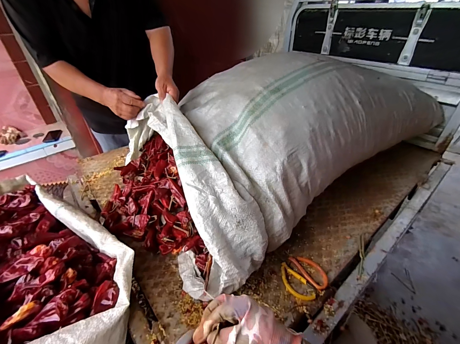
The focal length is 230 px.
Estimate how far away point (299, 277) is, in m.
0.51
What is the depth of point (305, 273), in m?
0.53
